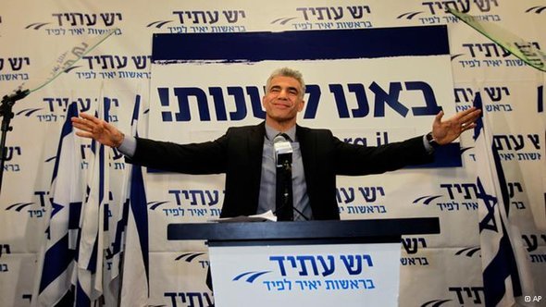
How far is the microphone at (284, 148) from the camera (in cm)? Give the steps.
Edges: (281, 133), (285, 166)
True size across the view ~ 12.1 cm
Apparent size = sqrt((285 - 281)**2 + (166 - 133)**2) = 33 px
Focal length ~ 450 px
Depth = focal length * true size / apparent size = 450 * 12.1 / 33 = 165.0 cm
